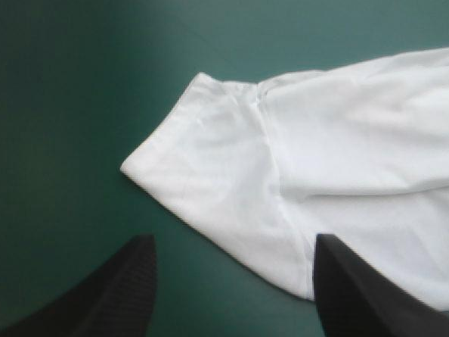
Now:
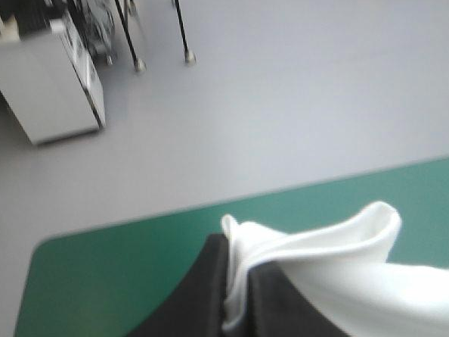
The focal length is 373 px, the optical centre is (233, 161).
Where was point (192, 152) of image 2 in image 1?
out of view
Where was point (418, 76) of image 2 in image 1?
out of view
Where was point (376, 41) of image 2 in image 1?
out of view
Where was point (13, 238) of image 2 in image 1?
out of view
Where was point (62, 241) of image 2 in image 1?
out of view
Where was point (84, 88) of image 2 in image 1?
out of view
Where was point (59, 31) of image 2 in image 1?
out of view
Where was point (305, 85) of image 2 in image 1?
out of view
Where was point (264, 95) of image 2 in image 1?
out of view
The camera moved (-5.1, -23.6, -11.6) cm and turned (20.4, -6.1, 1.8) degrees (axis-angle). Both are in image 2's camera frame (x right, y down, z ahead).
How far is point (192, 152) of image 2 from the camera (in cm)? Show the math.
Same point in image 1: out of view, so can't triangulate
Estimated depth ≈ 192.9 cm
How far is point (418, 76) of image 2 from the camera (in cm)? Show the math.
Same point in image 1: out of view, so can't triangulate
Estimated depth ≈ 217.8 cm
